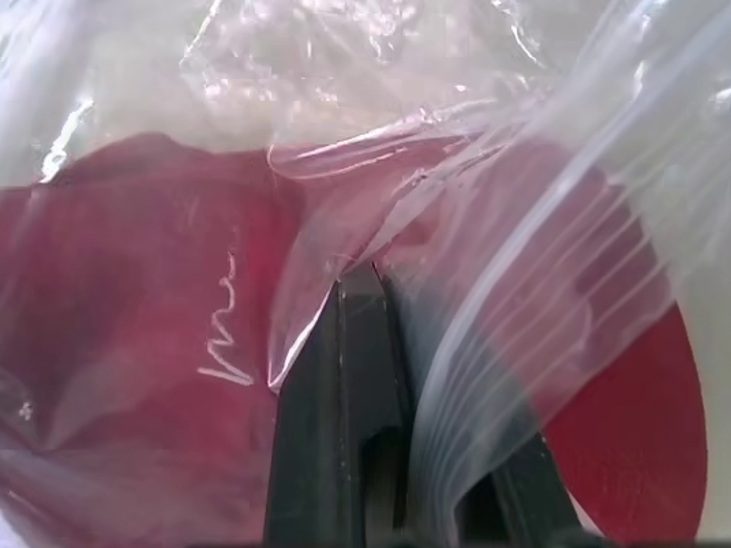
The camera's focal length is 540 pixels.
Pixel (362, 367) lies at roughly 3 inches from the camera.
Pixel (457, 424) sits 3 inches from the camera.
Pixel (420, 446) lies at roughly 3 inches from the camera.
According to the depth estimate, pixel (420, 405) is 3 inches from the camera.
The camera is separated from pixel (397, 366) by 3 inches.
